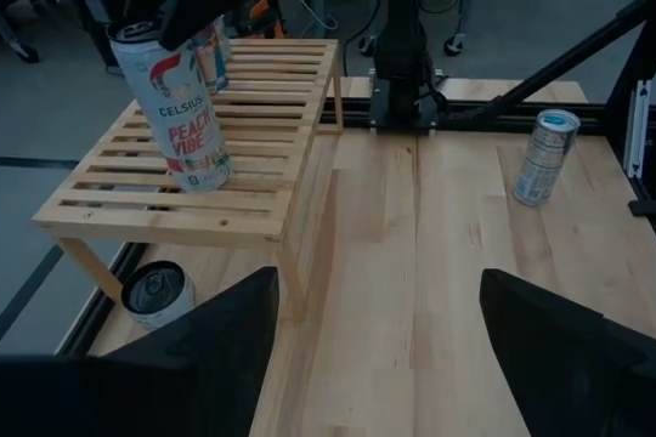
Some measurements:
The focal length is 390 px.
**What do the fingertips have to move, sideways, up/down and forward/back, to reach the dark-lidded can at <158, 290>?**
180 mm left, 116 mm down, 202 mm forward.

